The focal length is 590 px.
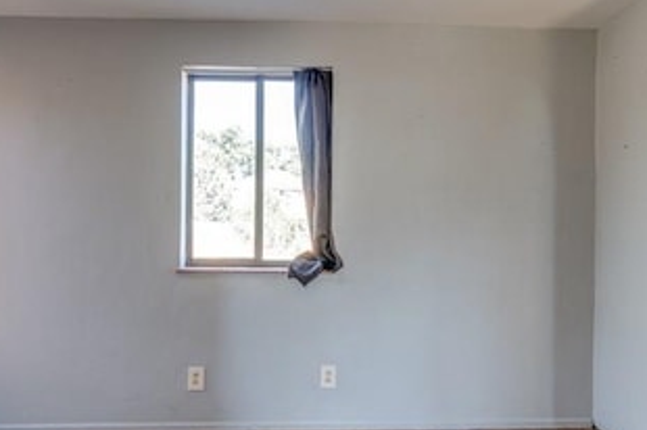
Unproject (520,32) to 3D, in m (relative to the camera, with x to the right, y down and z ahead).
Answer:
(1.16, -1.06, 3.50)

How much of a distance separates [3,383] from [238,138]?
1.93 m

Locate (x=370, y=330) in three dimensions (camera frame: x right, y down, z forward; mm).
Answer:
(282, 684, 3442)

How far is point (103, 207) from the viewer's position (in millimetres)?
3490

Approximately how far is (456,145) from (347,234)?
32.5 inches

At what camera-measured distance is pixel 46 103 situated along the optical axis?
11.5 feet

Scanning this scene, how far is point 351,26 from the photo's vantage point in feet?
11.5

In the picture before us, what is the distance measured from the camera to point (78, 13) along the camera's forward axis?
11.3 feet

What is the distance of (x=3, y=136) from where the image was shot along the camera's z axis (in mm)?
3495

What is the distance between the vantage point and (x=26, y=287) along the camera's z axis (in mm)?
3461

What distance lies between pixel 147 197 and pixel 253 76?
0.94 m

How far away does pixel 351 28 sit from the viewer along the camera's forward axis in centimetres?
350

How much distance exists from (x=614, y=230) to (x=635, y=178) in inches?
13.5

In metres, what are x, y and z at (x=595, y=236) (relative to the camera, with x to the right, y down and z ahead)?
(1.62, 0.13, 3.43)

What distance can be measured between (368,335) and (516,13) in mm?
1977

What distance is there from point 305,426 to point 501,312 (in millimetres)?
1335

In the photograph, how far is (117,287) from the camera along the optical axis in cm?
347

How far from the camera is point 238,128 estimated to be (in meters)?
3.59
